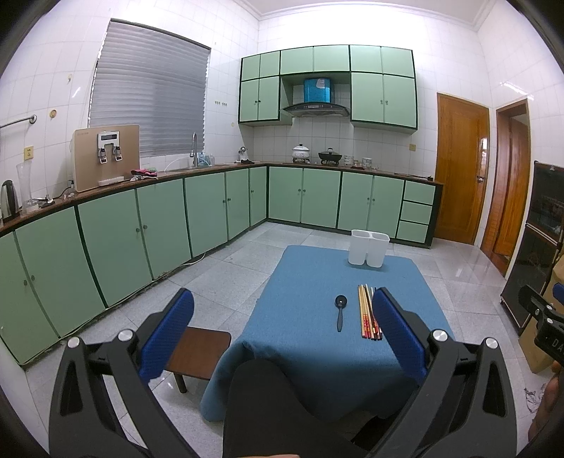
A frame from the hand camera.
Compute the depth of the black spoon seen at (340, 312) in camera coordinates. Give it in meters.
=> 0.554
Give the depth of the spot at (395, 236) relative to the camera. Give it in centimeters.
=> 228.9
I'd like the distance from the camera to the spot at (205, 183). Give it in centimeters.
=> 172.9
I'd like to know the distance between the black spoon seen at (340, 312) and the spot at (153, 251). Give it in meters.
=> 1.345
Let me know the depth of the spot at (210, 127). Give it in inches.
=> 90.9
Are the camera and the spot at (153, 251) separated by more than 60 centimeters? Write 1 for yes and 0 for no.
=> 1
